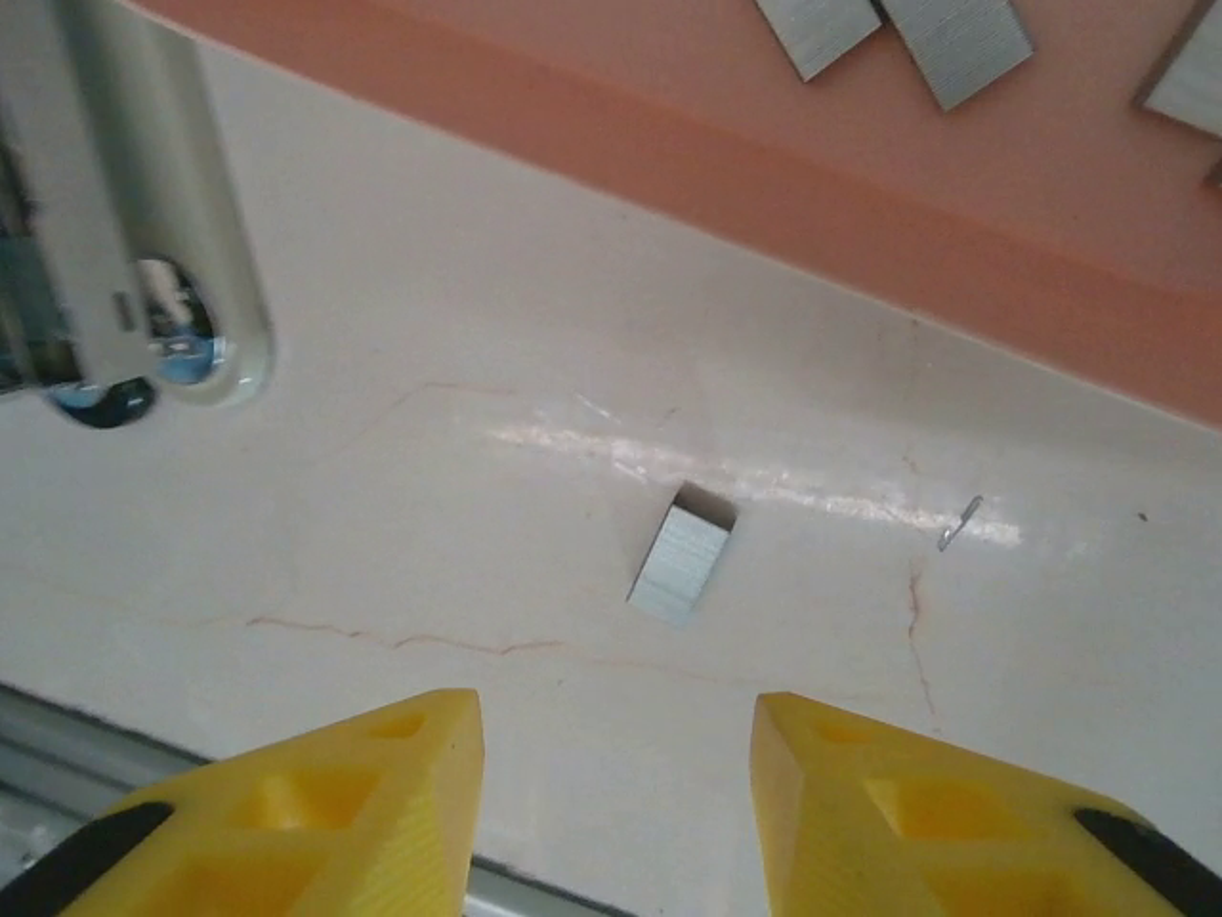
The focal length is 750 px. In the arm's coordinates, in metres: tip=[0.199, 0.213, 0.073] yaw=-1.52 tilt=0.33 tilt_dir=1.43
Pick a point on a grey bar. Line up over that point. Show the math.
Grey bar: pixel (965, 42)
Going straight down, the gripper lands at: (714, 519)
Offset right in the image ≈ 0.031 m
Offset up in the image ≈ 0.081 m
Image right, in the arm's axes = (cos(yaw), sin(yaw)) = (cos(-1.52), sin(-1.52)) = (0.051, -0.999)
Image up, in the arm's axes = (-sin(yaw), cos(yaw)) = (0.999, 0.051)
Move = offset right · image right + offset up · image up = 0.031 · (0.051, -0.999) + 0.081 · (0.999, 0.051) = (0.083, -0.027) m
New position = tip + move = (0.199, 0.213) + (0.083, -0.027) = (0.282, 0.186) m
Length of the move = √(0.083² + (-0.027)²) = 0.087 m
Lined up to begin with (within 0.02 m)? 0.087 ≥ 0.02, so no
